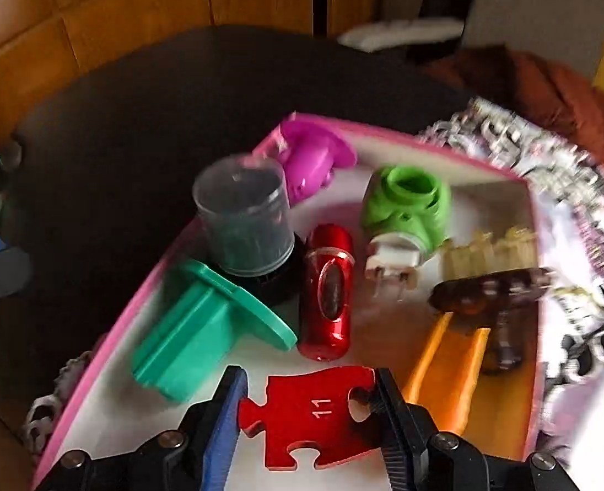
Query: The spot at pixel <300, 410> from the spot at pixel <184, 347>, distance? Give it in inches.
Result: 2.2
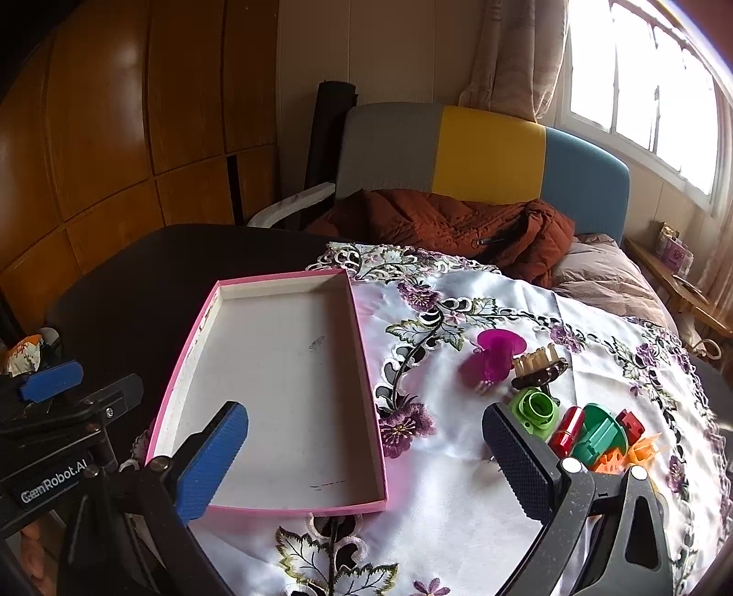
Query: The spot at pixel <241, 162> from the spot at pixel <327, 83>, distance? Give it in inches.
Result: 20.9
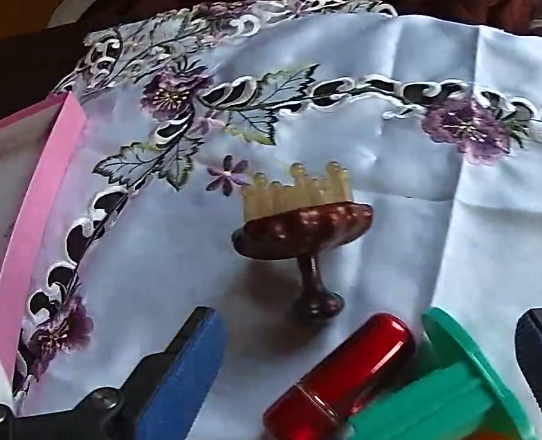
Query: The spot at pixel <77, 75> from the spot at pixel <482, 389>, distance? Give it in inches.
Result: 17.8
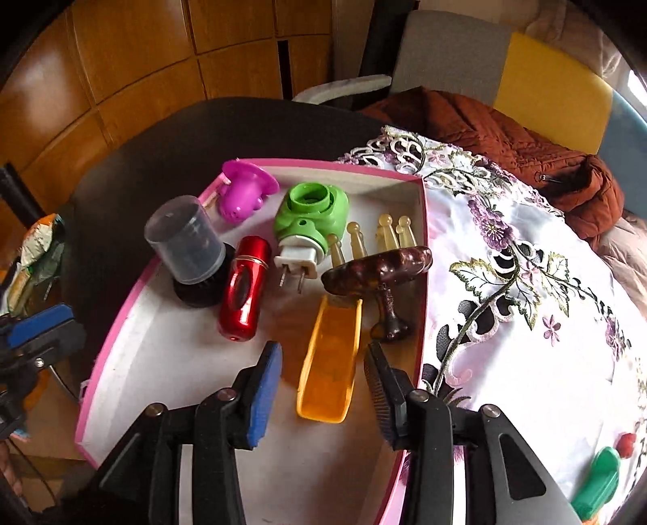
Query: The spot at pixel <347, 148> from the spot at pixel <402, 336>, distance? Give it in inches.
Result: 10.0
